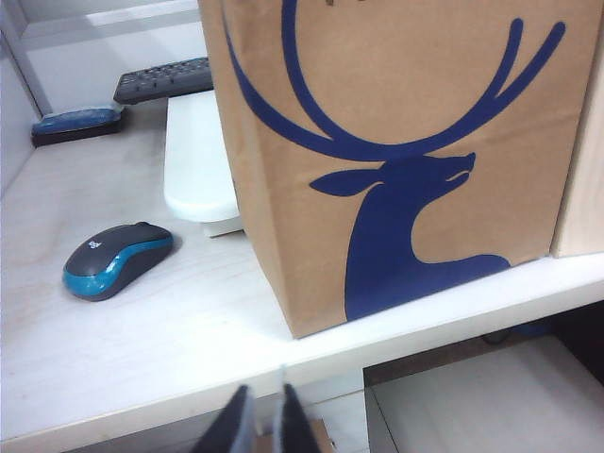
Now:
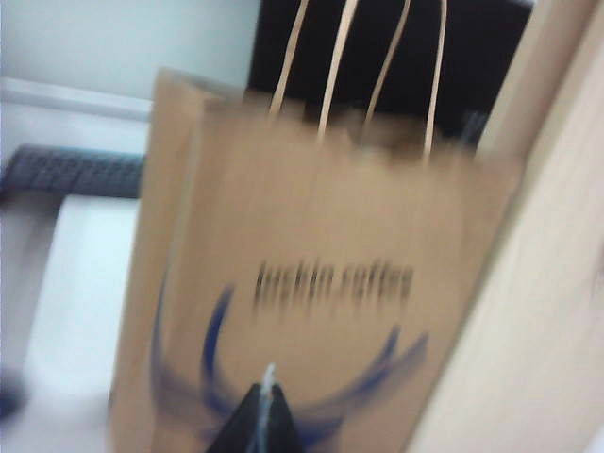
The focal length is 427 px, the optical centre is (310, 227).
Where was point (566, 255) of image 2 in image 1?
out of view
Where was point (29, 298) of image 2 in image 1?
[163, 183]
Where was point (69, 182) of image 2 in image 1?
[167, 84]
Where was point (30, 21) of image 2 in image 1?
out of view
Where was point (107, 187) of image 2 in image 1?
[199, 80]
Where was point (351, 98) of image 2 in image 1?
out of view
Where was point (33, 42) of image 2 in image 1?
out of view
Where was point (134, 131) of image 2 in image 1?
hidden
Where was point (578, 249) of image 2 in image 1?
out of view
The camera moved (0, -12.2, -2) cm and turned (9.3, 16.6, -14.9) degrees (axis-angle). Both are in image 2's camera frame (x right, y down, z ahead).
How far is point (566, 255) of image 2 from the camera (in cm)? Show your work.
Match in image 1: out of view, so can't triangulate
Depth ≈ 29.2 cm
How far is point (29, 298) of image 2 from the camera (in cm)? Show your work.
Match in image 1: (163, 183)
Lens distortion: small
Corrected for the turn = (163, 183) rotated by (-9.3, -16.6, 14.9) degrees = (19, 192)
Shift in y = 192 - 298 = -106 px
Pixels from centre = 192 - 227 = -35 px
Depth = (focal length × move down - pixels from centre × move ahead) / shift = (427 × (-12.2) - (-35) × (-2)) / (-106) = (-5209.4 - 70) / (-106) = -5279.4 / (-106) = 49.8 cm
